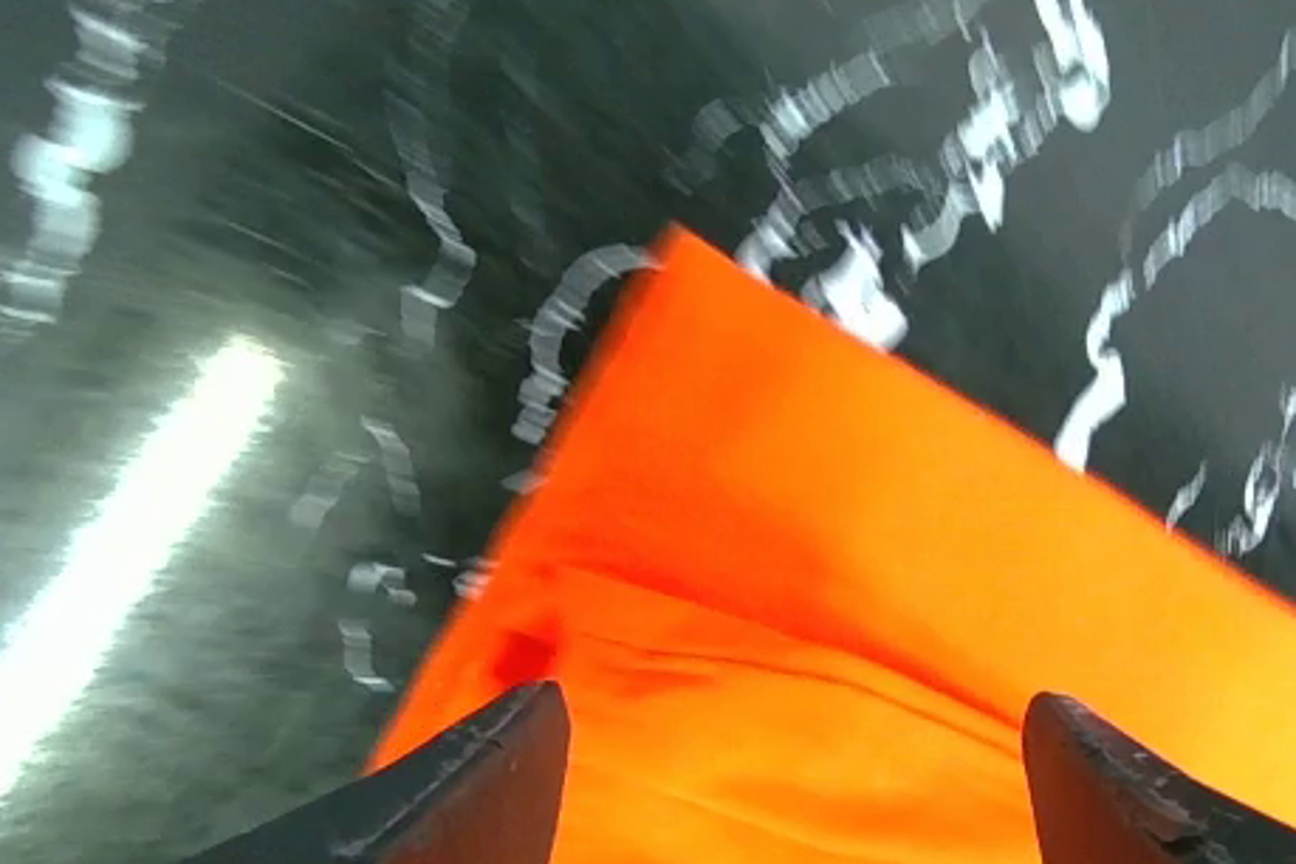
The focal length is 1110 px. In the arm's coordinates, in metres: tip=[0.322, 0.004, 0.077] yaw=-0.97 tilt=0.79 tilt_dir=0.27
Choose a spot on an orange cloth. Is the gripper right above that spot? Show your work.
Orange cloth: at (794, 574)
Where the gripper would land: (689, 638)
Offset right in the picture ≈ 0.021 m
Offset up in the picture ≈ 0.011 m
Picture right, in the arm's axes = (cos(yaw), sin(yaw)) = (cos(-0.97), sin(-0.97)) = (0.565, -0.825)
Picture up, in the arm's axes = (-sin(yaw), cos(yaw)) = (0.825, 0.565)
Move = offset right × picture right + offset up × picture up = 0.021 × (0.565, -0.825) + 0.011 × (0.825, 0.565) = (0.021, -0.011) m
Target = tip + move = (0.322, 0.004) + (0.021, -0.011) = (0.343, -0.007) m
Distance to move = √(0.021² + (-0.011)²) = 0.024 m
Lined up (within 0.02 m)? 0.024 ≥ 0.02, so no
